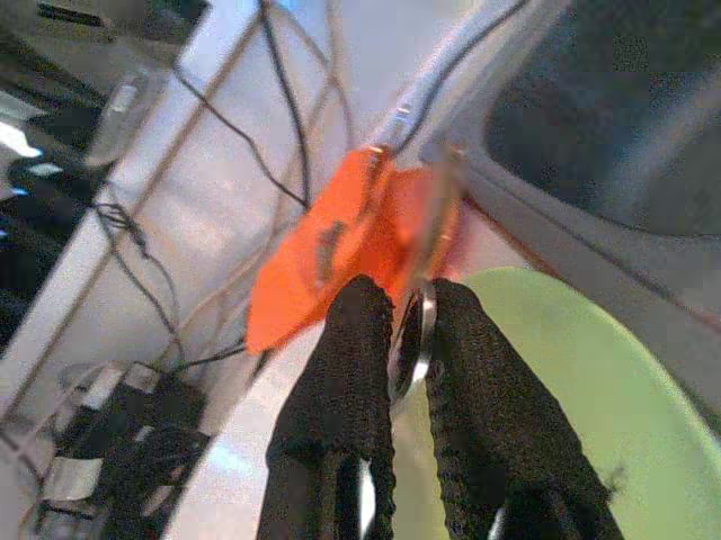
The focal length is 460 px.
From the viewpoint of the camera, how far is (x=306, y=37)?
1.456ft

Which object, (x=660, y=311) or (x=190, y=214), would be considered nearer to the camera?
(x=660, y=311)

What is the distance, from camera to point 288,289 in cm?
40.6

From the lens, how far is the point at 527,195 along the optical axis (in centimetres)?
26.1

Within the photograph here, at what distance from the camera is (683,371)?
0.13 metres

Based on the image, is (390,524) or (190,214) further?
(190,214)

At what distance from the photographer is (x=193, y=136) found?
48.3 cm

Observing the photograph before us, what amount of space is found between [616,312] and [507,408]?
11.8 centimetres

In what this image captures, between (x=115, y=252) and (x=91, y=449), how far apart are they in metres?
0.22

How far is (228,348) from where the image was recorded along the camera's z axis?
57.5 cm

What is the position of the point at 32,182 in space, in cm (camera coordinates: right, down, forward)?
(-39.3, -10.5, 53.5)

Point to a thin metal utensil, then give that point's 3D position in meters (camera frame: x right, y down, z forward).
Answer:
(416, 336), at (0.010, 0.013, 0.089)

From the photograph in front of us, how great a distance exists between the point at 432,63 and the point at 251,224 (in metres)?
0.27

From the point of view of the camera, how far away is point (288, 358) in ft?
0.75

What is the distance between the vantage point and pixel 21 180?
533 millimetres

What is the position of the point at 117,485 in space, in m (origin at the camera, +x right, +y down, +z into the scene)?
(-0.252, 0.219, 0.463)

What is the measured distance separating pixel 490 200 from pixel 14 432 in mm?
693

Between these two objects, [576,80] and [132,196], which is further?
[132,196]
